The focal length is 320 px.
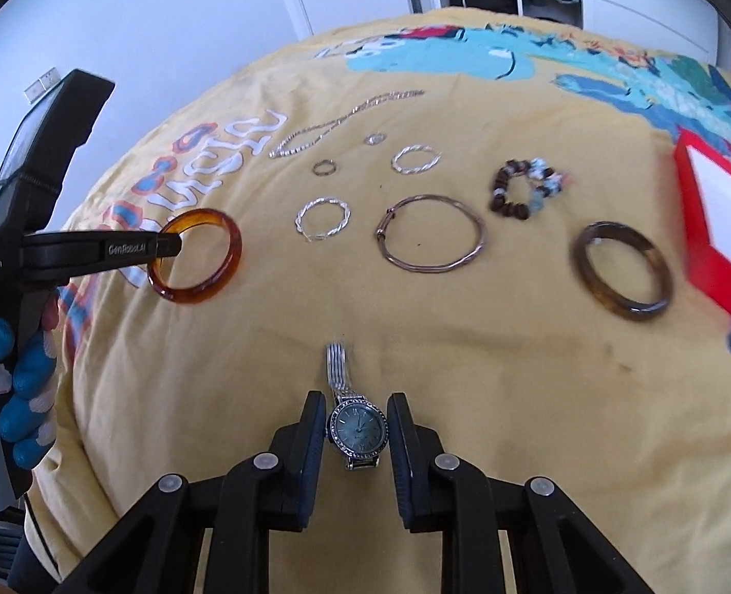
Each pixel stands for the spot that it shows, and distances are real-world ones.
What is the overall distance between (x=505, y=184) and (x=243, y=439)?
0.766 feet

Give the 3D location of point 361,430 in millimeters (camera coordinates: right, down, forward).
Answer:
(-1, 47, 105)

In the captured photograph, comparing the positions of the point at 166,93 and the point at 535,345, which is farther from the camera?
the point at 166,93

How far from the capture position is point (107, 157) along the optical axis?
0.984 m

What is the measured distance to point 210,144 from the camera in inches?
13.98

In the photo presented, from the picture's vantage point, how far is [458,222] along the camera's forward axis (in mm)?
197

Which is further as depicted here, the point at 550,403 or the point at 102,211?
the point at 102,211

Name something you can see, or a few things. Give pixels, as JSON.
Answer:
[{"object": "necklace", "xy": [339, 125]}, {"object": "smaller twisted bracelet", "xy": [416, 159]}, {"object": "beaded bracelet", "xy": [524, 189]}, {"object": "amber bangle", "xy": [205, 289]}, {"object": "dark tortoiseshell bangle", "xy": [624, 271]}, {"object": "red-rimmed box", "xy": [698, 227]}]

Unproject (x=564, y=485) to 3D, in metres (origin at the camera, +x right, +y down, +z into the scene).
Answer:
(0.088, 0.080, 0.100)

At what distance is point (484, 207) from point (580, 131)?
0.570 ft

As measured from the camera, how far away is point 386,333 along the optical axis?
163mm

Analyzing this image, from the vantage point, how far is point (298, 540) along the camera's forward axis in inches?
4.28

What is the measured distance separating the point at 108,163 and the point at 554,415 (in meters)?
1.683

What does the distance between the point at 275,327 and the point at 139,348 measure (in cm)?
11.3

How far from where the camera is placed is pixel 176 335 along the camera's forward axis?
7.21 inches

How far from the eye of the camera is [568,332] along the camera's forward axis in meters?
0.140

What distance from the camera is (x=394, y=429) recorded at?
9.5cm

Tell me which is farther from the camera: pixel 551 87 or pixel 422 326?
pixel 551 87
